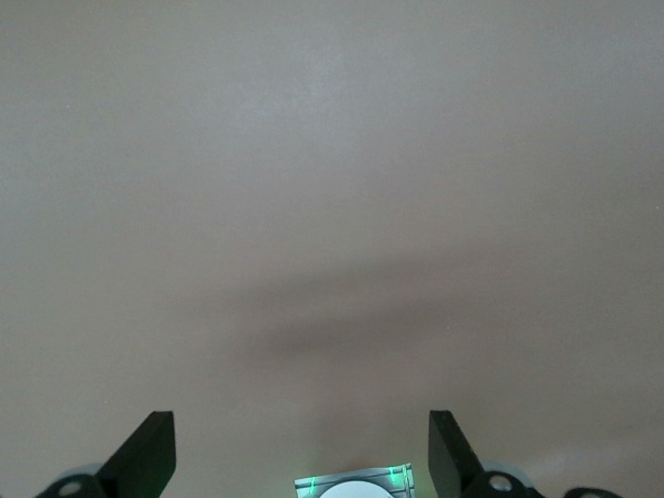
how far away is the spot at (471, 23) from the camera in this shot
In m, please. around 0.568 m
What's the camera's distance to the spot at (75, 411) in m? around 0.678 m
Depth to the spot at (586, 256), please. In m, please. around 0.635 m
